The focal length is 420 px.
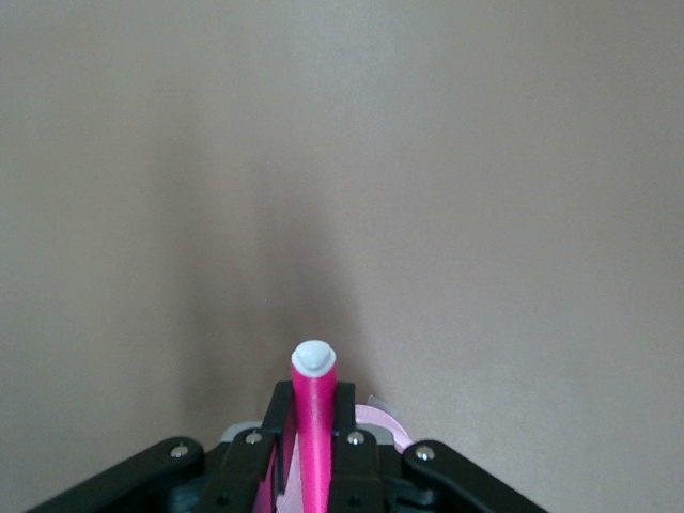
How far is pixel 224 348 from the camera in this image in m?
0.302

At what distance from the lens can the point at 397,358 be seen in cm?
29.5

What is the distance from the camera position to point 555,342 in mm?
291

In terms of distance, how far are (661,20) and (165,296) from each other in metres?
0.460

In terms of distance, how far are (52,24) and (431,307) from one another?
1.393ft

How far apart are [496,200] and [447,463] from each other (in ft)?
0.815

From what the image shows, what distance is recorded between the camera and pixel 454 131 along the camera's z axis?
0.331 meters

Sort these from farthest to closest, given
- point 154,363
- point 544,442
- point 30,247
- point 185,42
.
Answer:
point 185,42 > point 30,247 > point 154,363 > point 544,442

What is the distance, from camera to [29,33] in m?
0.378

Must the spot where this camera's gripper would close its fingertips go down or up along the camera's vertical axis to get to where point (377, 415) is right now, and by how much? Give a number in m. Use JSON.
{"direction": "down", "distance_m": 0.045}

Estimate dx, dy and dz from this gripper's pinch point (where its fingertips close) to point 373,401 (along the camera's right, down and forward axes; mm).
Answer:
(31, 40, 124)

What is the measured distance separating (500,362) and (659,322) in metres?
0.117

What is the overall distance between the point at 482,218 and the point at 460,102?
10.1cm

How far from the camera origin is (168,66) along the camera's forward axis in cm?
36.1

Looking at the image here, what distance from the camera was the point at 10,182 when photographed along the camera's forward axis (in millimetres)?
344

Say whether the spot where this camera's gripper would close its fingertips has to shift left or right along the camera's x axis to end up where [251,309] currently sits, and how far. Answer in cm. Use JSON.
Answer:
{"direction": "left", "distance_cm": 5.8}

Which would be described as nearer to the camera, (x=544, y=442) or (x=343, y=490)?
(x=343, y=490)

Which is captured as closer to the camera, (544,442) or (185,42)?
(544,442)

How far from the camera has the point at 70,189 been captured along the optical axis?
0.339 m

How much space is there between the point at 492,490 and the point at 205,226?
11.09 inches

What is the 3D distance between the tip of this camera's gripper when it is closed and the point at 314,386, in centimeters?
3.0

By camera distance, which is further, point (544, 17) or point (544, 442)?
point (544, 17)

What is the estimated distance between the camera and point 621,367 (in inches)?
11.20

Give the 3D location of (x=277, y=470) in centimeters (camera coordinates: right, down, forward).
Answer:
(-2.0, 6.4, 12.4)

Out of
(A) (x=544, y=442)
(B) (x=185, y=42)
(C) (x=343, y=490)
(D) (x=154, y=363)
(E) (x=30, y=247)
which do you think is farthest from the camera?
(B) (x=185, y=42)

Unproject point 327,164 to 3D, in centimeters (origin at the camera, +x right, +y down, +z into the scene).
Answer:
(-1.4, -7.5, 33.1)

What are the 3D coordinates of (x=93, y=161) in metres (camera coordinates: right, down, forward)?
(-0.210, -0.081, 0.344)
